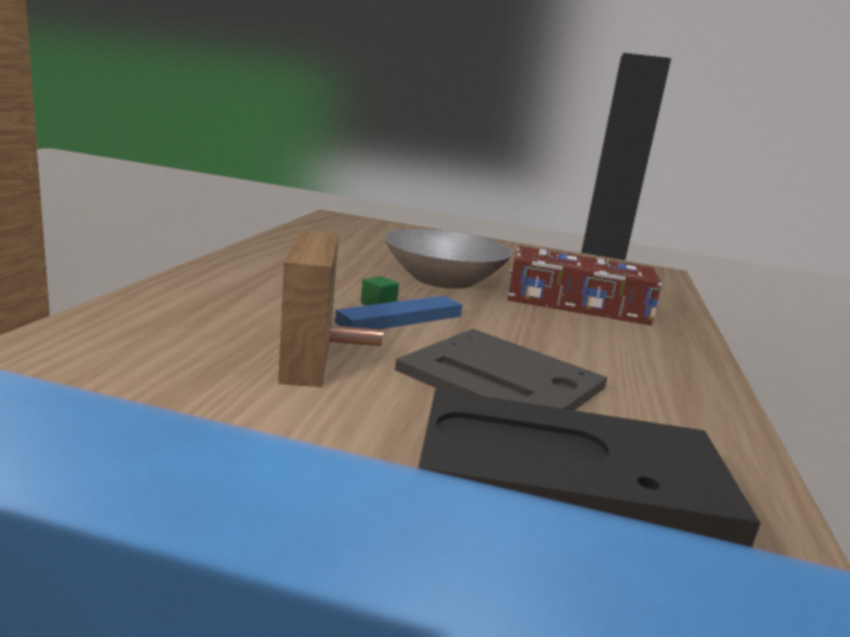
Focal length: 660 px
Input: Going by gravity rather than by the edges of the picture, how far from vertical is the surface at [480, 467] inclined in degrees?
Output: 90°
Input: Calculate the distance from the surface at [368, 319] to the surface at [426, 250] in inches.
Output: 11.5 inches
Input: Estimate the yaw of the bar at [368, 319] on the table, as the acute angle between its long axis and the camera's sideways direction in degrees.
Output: 38°
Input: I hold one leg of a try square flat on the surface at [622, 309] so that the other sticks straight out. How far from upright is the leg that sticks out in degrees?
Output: 90°
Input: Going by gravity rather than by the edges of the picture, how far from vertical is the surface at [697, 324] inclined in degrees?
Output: 90°
